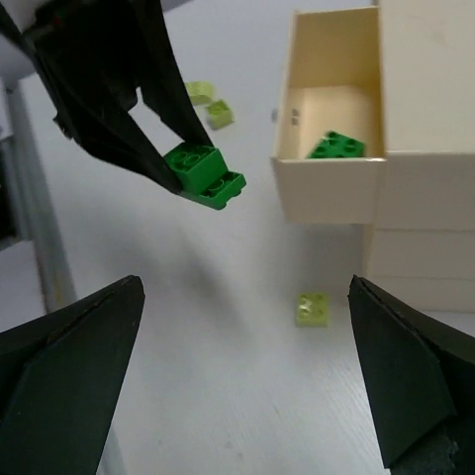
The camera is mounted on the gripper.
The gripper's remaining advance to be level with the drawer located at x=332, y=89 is 24.4 centimeters.
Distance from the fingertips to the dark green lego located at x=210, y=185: 14.8 centimeters.
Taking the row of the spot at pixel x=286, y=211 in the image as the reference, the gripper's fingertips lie below it.
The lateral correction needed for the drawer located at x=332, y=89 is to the right.
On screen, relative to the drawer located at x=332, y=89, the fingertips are lower.
